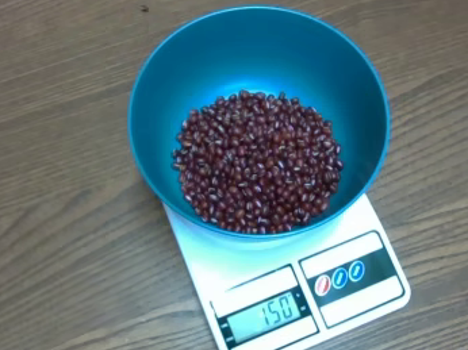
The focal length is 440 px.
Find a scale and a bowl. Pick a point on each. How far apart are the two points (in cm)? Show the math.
Scale: pixel (294, 289), depth ≈ 33.2 cm
Bowl: pixel (267, 49), depth ≈ 33.0 cm
Offset across the image ≈ 18.2 cm
Depth offset = 33.2 - 33.0 = 0.2 cm
Straight-line distance = sqrt(offset across the image^2 + depth offset^2) = sqrt(18.2^2 + 0.2^2) = 18.2 cm
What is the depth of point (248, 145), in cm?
32.3
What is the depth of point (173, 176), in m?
0.329
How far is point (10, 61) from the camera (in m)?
0.414
